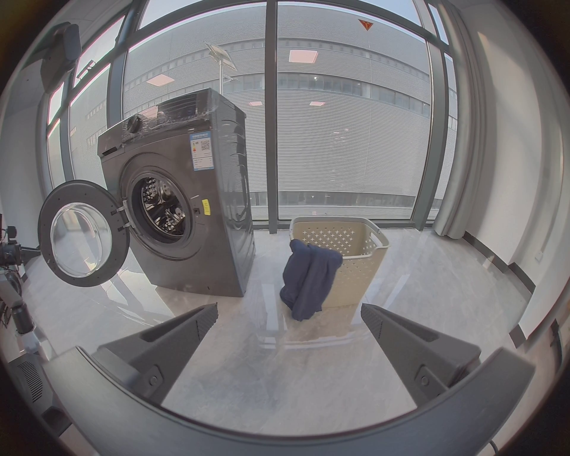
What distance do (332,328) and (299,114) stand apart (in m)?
1.32

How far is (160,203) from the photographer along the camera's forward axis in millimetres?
761

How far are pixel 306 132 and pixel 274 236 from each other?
834 mm

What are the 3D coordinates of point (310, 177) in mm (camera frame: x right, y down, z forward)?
(206, -405, 1206)

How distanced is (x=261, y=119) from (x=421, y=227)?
176.4cm

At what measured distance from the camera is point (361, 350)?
0.46 metres

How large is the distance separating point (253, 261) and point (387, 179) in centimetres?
133.4

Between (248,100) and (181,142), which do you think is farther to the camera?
(248,100)

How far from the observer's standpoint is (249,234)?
83.8cm

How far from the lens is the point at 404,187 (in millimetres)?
1244

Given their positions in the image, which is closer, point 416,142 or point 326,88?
point 326,88

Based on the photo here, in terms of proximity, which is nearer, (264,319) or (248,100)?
(264,319)

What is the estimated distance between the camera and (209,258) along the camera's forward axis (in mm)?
574

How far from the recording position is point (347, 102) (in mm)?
915

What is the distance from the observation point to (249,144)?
1.05m

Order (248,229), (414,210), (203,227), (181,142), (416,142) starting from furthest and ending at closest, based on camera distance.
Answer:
1. (414,210)
2. (416,142)
3. (248,229)
4. (203,227)
5. (181,142)

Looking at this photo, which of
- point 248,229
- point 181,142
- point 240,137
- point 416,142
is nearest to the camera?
point 181,142

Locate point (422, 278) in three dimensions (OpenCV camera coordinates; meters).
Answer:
(0.871, 0.327, 0.748)

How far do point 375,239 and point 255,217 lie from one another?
99.1 centimetres

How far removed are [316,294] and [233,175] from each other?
1.757 feet

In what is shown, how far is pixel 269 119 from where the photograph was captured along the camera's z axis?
862 millimetres

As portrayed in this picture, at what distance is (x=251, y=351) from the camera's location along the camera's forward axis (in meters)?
0.48

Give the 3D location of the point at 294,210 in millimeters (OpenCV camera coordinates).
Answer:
(83, -147, 1343)
